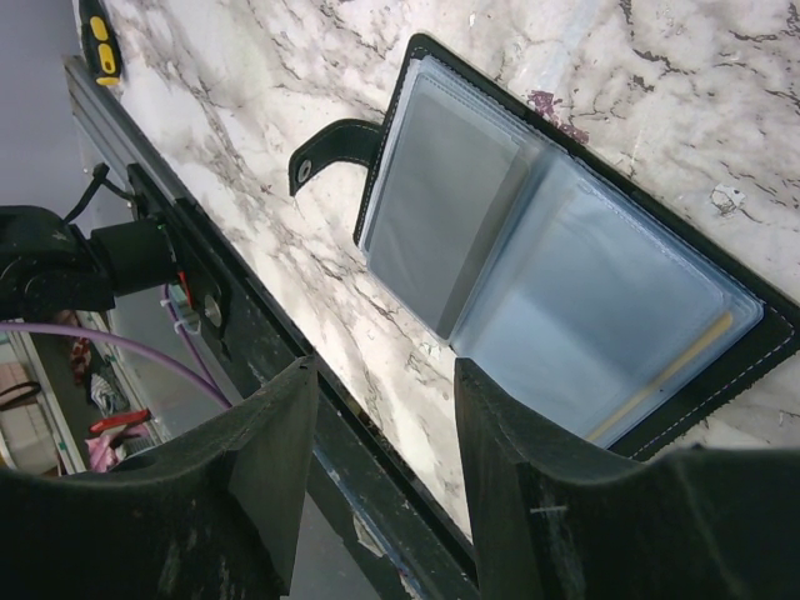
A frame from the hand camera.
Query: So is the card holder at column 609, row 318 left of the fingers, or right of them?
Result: right
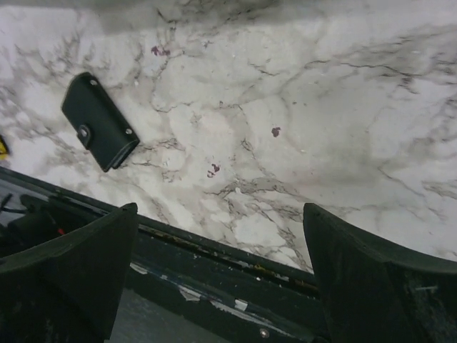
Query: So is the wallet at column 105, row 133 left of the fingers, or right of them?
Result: left
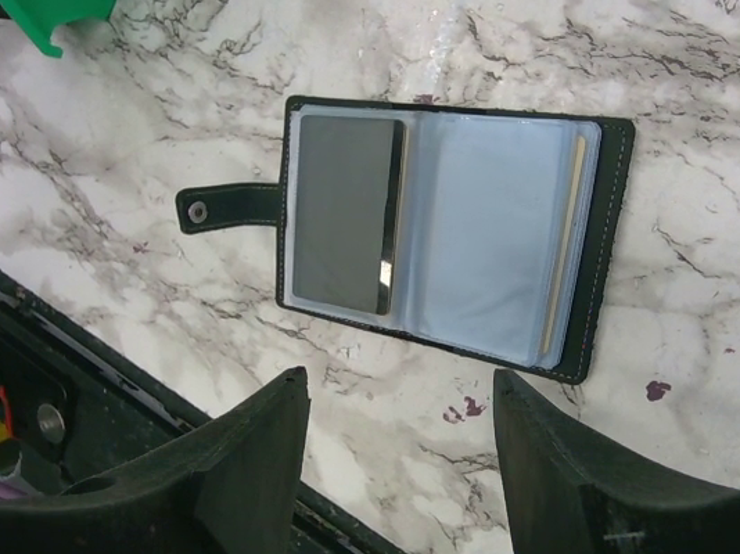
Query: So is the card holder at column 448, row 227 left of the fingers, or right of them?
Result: right
